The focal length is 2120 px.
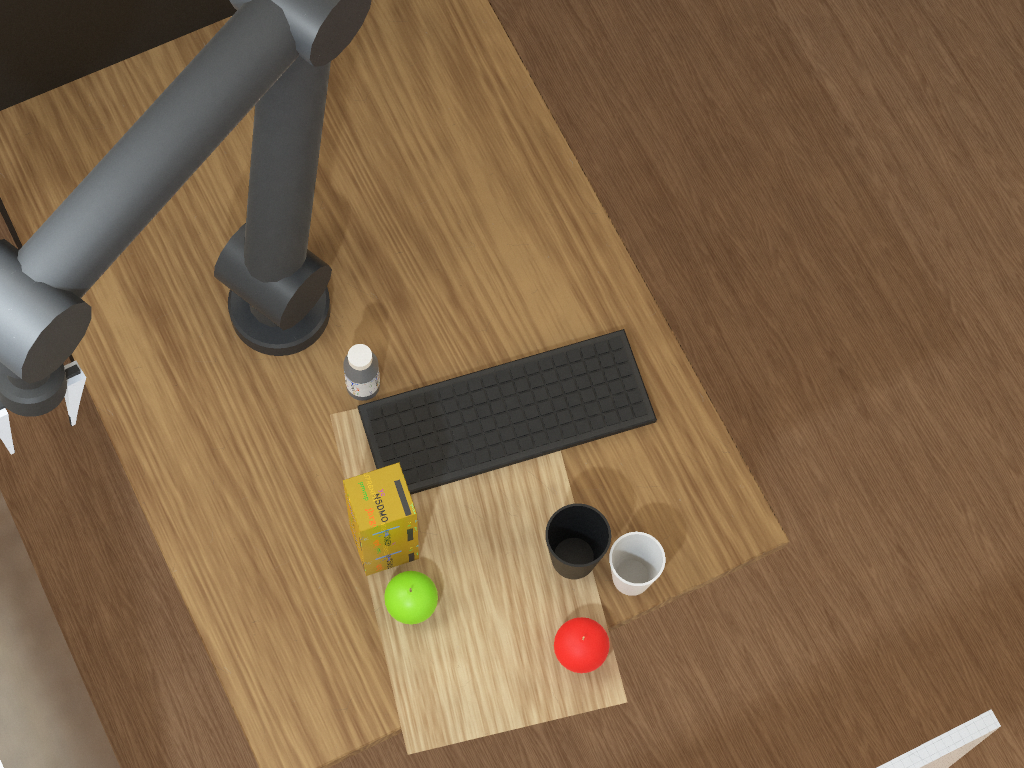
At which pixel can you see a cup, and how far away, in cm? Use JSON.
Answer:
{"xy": [577, 539], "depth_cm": 264.2}

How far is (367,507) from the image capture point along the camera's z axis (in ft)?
8.03

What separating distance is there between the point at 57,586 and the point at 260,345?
103.8 cm

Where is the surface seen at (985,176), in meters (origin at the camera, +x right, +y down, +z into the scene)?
(0.863, -0.378, 3.859)

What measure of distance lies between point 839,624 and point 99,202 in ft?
6.09

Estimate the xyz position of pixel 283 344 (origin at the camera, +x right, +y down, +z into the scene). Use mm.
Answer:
(-290, -50, 2689)

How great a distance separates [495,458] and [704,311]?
46.05 inches

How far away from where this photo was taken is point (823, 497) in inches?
143.26

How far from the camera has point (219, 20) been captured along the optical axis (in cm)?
288.5

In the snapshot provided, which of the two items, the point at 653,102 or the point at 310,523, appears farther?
the point at 653,102

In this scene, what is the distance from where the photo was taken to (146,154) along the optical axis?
2.09 metres

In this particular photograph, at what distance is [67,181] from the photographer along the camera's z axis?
110.12 inches

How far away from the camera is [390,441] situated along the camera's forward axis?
8.756 ft

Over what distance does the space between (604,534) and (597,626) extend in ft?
0.36

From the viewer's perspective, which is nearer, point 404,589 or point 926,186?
point 404,589

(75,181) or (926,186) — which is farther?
(926,186)

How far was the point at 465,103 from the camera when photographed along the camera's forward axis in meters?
2.85

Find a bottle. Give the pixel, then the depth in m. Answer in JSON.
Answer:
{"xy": [361, 373], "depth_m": 2.624}

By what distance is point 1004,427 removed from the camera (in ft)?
12.11
